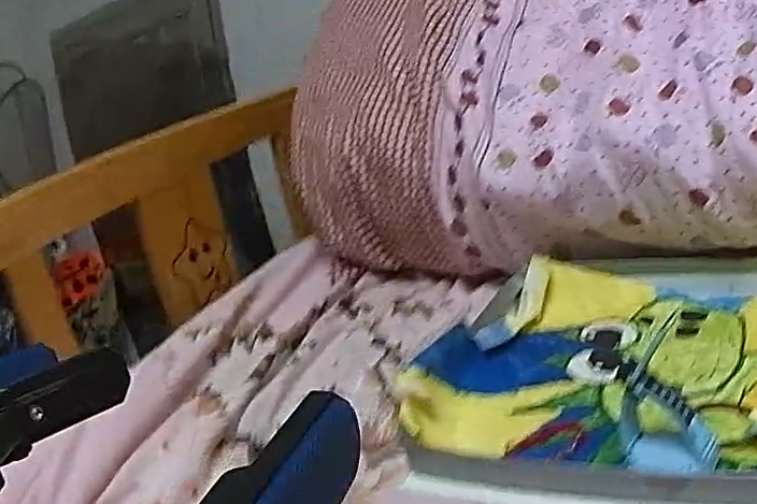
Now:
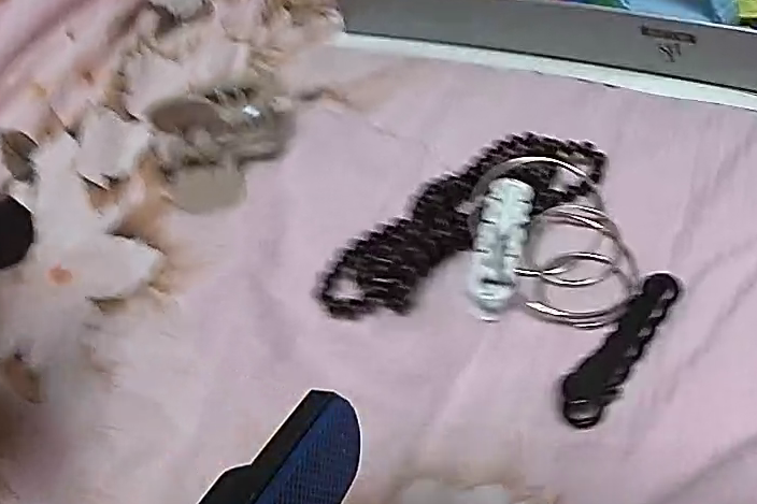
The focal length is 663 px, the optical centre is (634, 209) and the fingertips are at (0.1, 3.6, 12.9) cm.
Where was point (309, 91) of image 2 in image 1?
out of view
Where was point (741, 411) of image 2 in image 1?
out of view
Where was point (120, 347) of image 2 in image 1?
out of view
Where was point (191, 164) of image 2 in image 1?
out of view
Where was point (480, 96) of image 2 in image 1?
out of view
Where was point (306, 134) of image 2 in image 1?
out of view
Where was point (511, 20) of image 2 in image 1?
[546, 477]
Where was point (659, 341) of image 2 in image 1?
out of view
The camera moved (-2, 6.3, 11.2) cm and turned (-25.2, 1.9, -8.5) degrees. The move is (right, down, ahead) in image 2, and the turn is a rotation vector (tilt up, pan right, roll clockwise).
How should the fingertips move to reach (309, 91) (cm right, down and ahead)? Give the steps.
In image 1: out of view, so can't triangulate
Depth ~ 28.1 cm
Right of the camera ~ -15.3 cm
Down from the camera ~ -5.5 cm
From the fingertips = (right, down, depth) - fingertips = (-15.3, -5.5, 28.1) - (0.1, 3.6, 12.9) = (-15.4, -9.1, 15.2) cm
Would closing now pinch that exact spot? no
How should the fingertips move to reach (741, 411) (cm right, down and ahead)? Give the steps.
In image 1: out of view, so can't triangulate
Depth ~ 17.3 cm
Right of the camera ~ 2.9 cm
Down from the camera ~ 5.5 cm
From the fingertips = (right, down, depth) - fingertips = (2.9, 5.5, 17.3) - (0.1, 3.6, 12.9) = (2.8, 1.9, 4.4) cm
Would closing now pinch that exact spot? no
